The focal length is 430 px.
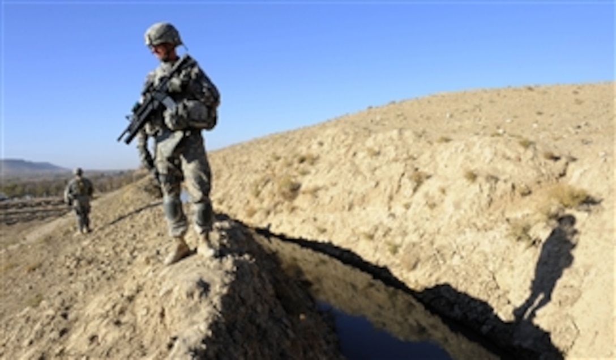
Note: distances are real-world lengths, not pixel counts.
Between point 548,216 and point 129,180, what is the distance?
78509 mm

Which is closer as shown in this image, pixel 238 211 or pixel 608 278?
pixel 608 278

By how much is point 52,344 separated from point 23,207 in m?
56.4

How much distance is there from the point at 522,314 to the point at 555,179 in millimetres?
4891

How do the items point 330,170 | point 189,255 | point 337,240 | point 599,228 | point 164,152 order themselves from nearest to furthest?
1. point 164,152
2. point 189,255
3. point 599,228
4. point 337,240
5. point 330,170

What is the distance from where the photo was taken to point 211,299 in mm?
5707

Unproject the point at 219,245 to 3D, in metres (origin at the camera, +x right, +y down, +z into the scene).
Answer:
(-1.61, 1.19, 7.77)

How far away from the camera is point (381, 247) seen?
15586 mm

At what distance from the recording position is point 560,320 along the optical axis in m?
9.64

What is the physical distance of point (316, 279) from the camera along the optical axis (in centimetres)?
1452

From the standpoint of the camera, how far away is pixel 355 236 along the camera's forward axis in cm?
1705

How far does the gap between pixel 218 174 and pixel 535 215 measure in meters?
19.7

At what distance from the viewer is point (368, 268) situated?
604 inches

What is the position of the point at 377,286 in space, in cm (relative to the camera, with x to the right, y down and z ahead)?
(231, 350, 1407)

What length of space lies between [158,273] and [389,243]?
1017 cm

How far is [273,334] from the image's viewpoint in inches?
252

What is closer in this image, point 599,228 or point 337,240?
point 599,228

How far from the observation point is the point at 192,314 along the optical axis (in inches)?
215

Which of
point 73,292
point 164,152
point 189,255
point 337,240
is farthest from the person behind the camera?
point 337,240

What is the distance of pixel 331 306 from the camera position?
1245 centimetres

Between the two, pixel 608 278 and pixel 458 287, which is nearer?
pixel 608 278

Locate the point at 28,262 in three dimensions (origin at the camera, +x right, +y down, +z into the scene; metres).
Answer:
(-8.98, 2.66, 13.66)

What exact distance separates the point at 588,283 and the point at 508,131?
1018 centimetres
